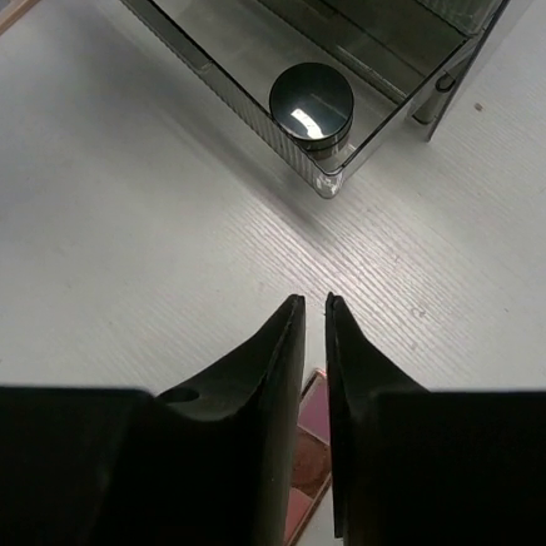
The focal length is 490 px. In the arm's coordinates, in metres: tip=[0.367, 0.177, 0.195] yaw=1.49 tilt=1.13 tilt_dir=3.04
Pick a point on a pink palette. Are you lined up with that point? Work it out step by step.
Pink palette: pixel (312, 473)
Going straight down, the gripper lands at: (312, 342)
Error right in the image ≈ 0.001 m
Error up in the image ≈ -0.080 m
Image right, in the arm's axes = (cos(yaw), sin(yaw)) = (cos(1.49), sin(1.49)) = (0.081, 0.997)
Image up, in the arm's axes = (-sin(yaw), cos(yaw)) = (-0.997, 0.081)
Move = error right × image right + error up × image up = 0.001 × (0.081, 0.997) + (-0.080) × (-0.997, 0.081) = (0.080, -0.005) m
Goal = tip + move = (0.367, 0.177) + (0.080, -0.005) = (0.447, 0.172) m
Length of the move = √(0.080² + (-0.005)²) = 0.080 m
Lined up (within 0.02 m)? 0.080 ≥ 0.02, so no
